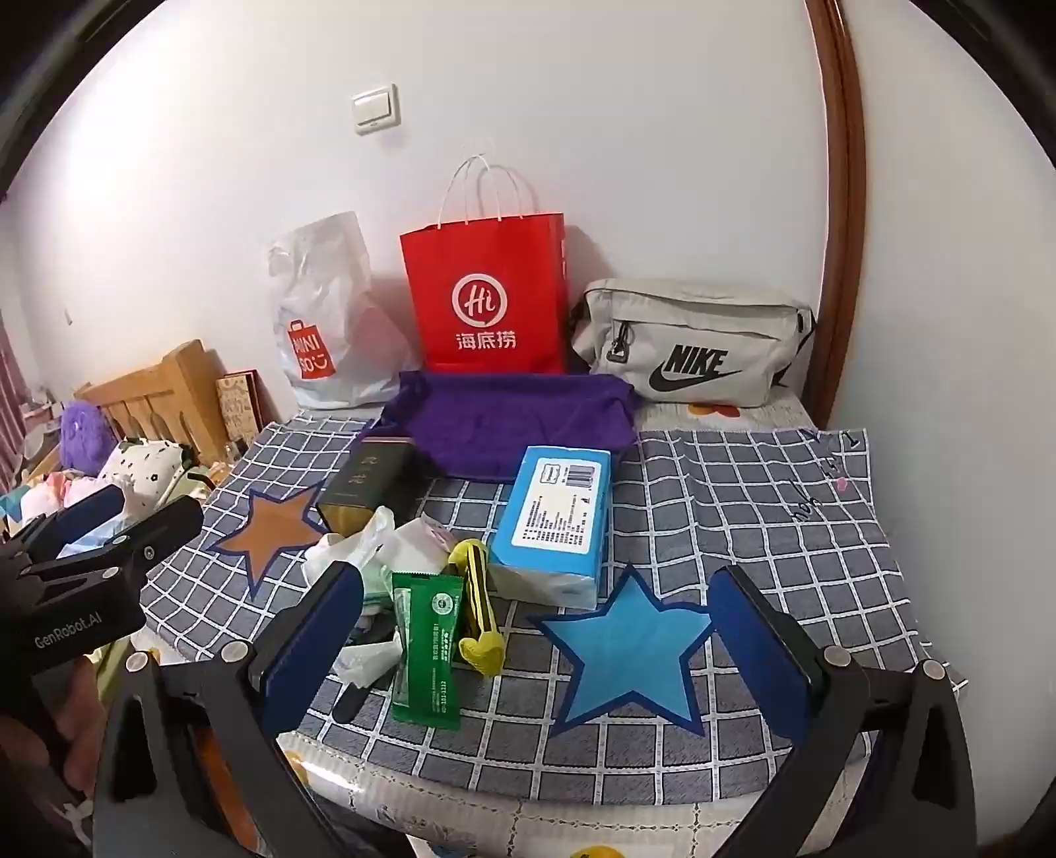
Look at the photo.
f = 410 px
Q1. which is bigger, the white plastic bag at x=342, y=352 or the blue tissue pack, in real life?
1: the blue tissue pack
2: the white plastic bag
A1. 2: the white plastic bag

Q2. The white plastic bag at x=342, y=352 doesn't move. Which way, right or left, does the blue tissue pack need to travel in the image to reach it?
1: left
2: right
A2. 1: left

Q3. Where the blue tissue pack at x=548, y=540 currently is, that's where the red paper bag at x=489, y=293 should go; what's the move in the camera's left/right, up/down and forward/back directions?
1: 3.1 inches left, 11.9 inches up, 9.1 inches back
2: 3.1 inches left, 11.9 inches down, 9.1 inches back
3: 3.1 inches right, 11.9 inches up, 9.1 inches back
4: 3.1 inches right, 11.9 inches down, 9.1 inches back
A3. 4: 3.1 inches right, 11.9 inches down, 9.1 inches back

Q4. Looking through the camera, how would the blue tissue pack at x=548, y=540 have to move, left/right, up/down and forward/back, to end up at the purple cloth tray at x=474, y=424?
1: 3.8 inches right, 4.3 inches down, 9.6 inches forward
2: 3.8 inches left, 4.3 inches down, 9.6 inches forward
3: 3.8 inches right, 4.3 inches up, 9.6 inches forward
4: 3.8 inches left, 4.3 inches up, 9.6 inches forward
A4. 4: 3.8 inches left, 4.3 inches up, 9.6 inches forward

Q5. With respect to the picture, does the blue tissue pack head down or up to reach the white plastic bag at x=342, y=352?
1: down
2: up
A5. 2: up

